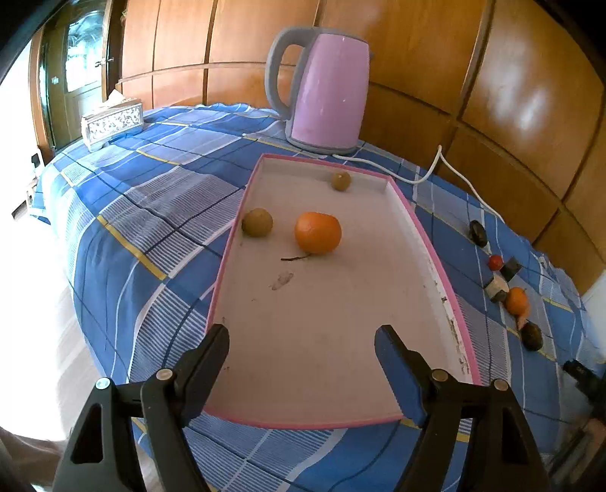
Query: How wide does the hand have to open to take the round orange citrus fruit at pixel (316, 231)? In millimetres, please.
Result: 40
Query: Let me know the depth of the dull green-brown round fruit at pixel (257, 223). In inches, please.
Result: 8.2
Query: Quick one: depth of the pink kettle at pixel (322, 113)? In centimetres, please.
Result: 34.3
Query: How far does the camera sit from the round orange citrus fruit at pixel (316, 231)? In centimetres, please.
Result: 19.2
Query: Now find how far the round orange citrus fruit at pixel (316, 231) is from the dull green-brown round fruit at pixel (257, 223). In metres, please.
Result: 0.056
